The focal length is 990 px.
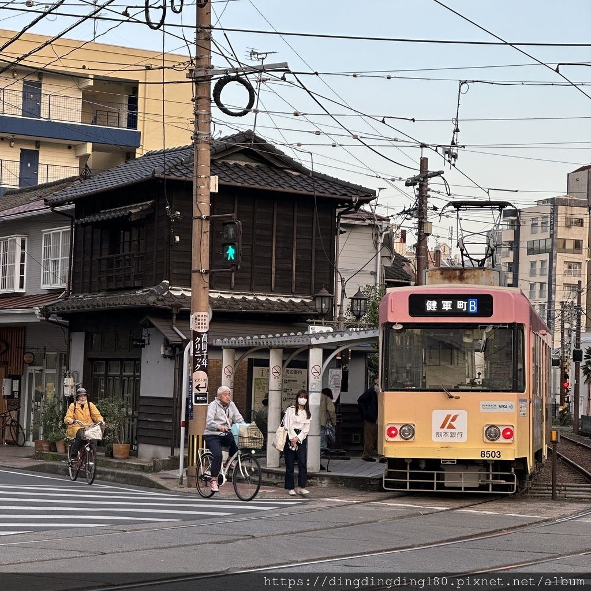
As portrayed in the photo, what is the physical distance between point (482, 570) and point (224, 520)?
4.73 meters

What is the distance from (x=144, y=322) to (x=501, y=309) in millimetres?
11271

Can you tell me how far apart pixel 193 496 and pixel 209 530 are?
518 cm

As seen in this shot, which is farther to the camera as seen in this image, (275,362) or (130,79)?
(130,79)

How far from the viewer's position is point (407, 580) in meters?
8.60

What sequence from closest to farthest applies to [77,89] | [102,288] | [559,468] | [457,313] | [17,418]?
[457,313], [559,468], [102,288], [17,418], [77,89]

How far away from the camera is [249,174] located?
27172 mm

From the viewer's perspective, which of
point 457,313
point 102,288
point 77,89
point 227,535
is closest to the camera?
point 227,535

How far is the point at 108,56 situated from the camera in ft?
166

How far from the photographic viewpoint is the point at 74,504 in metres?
15.1

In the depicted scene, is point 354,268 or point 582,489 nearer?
point 582,489

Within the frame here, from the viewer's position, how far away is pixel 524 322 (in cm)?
1606

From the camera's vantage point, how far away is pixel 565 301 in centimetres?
6962

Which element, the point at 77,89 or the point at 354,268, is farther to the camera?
the point at 77,89

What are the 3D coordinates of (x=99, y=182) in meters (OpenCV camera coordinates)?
(-5.67, -3.28, 28.61)

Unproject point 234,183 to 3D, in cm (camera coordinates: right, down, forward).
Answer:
(-160, -293, 2581)

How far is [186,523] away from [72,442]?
908cm

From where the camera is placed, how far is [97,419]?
20375mm

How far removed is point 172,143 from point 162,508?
132 feet

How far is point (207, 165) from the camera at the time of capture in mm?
18047

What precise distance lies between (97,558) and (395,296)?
7.89 m

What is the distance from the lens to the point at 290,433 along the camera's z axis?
55.3 ft

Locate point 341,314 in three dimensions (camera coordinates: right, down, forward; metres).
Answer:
(1.35, 0.56, 28.69)
